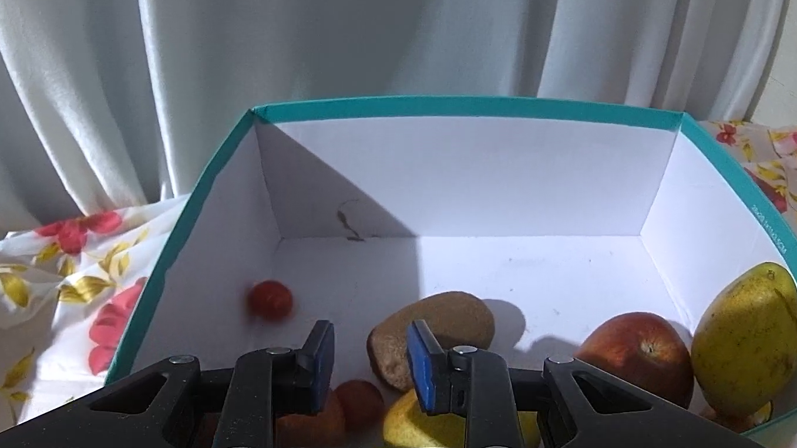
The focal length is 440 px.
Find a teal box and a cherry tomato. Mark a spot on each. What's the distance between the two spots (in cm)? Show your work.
Teal box: at (490, 108), depth: about 24.2 cm
Cherry tomato: at (270, 299), depth: about 25.7 cm
Gap across the image: about 17.1 cm
Depth gap = 25.7 - 24.2 = 1.5 cm
Distance = sqrt(gap across the image^2 + depth gap^2) = sqrt(17.1^2 + 1.5^2) = 17.2 cm
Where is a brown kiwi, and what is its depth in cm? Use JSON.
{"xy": [453, 315], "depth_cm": 21.7}
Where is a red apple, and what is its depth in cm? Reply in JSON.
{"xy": [638, 357], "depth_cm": 16.5}
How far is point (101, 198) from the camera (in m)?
0.333
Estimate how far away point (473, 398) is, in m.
0.079
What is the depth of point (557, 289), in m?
0.267
